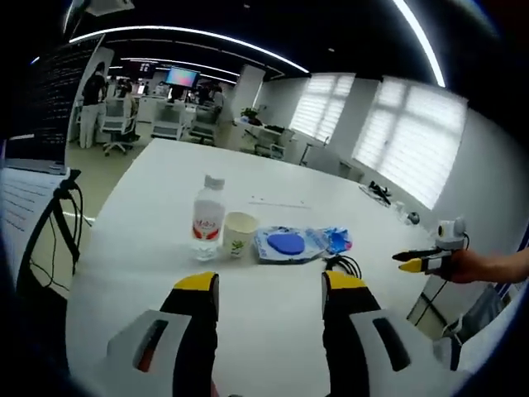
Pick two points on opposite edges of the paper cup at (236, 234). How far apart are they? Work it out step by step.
Physical size: about 9.3 cm
Endpoints: (230, 255), (244, 213)
Size in the image = sqrt((244 - 230)^2 + (255 - 213)^2) = 44 px
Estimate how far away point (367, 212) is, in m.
0.96
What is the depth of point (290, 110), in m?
4.90
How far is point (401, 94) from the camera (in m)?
1.97
